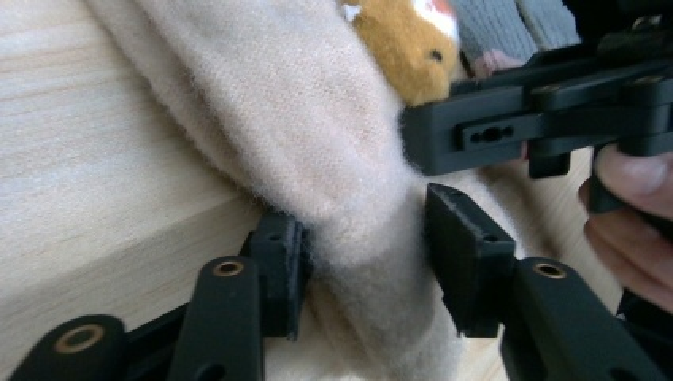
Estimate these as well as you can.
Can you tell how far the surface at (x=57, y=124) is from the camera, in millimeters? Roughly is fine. 86
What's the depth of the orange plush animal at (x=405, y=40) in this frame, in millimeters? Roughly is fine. 116
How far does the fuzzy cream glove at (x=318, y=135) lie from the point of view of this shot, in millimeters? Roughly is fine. 100
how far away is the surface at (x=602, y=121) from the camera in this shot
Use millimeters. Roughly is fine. 103
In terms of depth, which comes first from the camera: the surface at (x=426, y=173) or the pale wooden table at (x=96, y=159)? pale wooden table at (x=96, y=159)
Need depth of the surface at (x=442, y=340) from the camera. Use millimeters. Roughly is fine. 97
